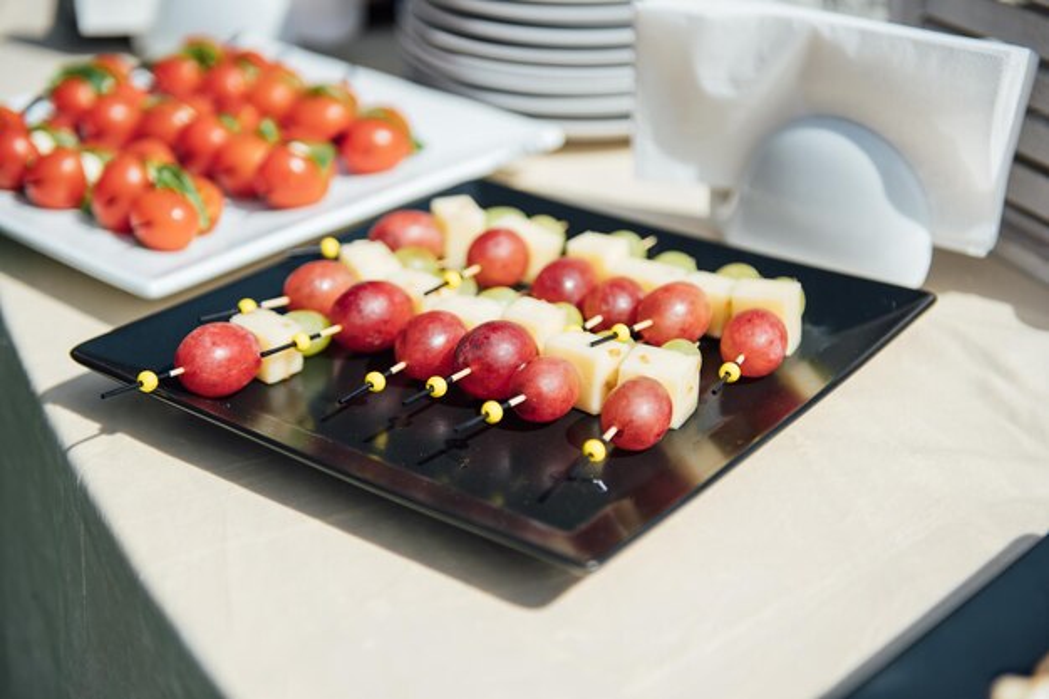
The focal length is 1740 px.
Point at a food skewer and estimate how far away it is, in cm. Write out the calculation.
Location: (217, 361)
Edges: (99, 396), (341, 329)
Size in pixels = √((341 − 99)² + (396 − 329)²) = 251 px
Real size ≈ 9.0 cm
Depth = focal length × real size / size in pixels = 1740 × 9.0 / 251 = 62.4 cm
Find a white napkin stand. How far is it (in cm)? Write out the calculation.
Location: (833, 203)
Edges: (743, 178), (929, 232)
Size in pixels = √((929 − 743)² + (232 − 178)²) = 194 px
Real size ≈ 8.0 cm
Depth = focal length × real size / size in pixels = 1740 × 8.0 / 194 = 71.8 cm
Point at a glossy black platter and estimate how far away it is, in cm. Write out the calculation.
Location: (521, 450)
Edges: (86, 362), (930, 302)
Size in pixels = √((930 − 86)² + (362 − 302)²) = 846 px
Real size ≈ 29.6 cm
Depth = focal length × real size / size in pixels = 1740 × 29.6 / 846 = 60.9 cm
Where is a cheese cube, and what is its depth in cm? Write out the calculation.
Location: (589, 366)
Edges: (570, 331), (607, 396)
Size in pixels = √((607 − 570)² + (396 − 331)²) = 75 px
Real size ≈ 2.7 cm
Depth = focal length × real size / size in pixels = 1740 × 2.7 / 75 = 62.6 cm
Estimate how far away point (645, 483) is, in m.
0.581
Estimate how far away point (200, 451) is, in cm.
62.2
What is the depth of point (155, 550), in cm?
57.5
